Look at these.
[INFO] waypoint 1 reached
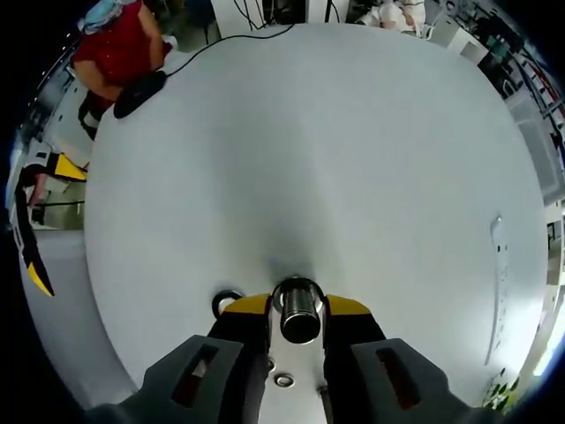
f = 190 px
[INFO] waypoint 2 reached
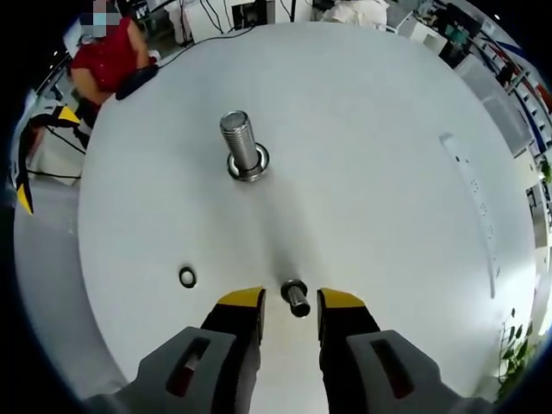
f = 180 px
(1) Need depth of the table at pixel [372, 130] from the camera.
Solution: About 7.0 inches
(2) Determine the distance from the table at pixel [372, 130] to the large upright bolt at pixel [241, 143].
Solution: About 6.0 inches
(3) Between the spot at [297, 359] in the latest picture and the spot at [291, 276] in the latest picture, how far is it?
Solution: About 3.2 inches
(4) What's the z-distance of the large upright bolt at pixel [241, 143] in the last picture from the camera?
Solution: About 4.4 inches
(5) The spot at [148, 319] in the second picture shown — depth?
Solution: About 5.0 inches
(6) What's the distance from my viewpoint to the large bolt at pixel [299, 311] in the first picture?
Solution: About 3.1 inches
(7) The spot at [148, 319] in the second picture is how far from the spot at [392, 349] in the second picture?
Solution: About 8.1 inches
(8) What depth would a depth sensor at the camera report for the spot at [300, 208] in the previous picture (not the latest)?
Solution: About 6.0 inches
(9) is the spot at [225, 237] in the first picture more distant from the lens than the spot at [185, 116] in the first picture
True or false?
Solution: False
